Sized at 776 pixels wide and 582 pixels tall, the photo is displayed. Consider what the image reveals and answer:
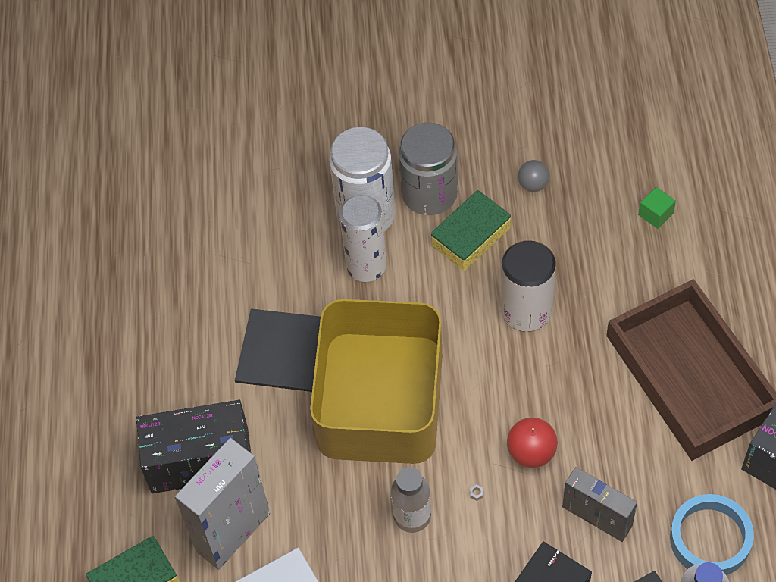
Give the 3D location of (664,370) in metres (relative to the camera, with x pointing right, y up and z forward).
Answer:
(0.347, -0.100, 2.104)

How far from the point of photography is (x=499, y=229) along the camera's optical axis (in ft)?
7.201

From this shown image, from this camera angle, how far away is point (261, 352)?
2.140 metres

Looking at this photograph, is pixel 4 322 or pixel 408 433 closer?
pixel 408 433

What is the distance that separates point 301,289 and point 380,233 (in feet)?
0.489

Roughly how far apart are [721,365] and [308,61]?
729 millimetres

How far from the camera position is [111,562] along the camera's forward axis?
1980mm

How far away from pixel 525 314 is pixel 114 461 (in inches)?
21.39

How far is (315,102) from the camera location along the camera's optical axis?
2.342 meters

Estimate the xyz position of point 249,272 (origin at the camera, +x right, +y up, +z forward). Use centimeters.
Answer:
(-18.2, 2.4, 220.8)

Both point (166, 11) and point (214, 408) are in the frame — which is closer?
point (214, 408)

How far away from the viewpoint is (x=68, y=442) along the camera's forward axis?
6.873 ft

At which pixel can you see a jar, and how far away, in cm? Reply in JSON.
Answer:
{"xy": [362, 170], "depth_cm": 209.6}

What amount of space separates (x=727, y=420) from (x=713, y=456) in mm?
52

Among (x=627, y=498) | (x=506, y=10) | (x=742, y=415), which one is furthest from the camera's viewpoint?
(x=506, y=10)

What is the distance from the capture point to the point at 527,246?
206.5 centimetres

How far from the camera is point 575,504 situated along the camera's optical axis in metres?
1.989

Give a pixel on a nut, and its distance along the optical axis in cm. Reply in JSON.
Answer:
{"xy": [477, 496], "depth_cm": 202.4}

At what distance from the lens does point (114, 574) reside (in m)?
1.972
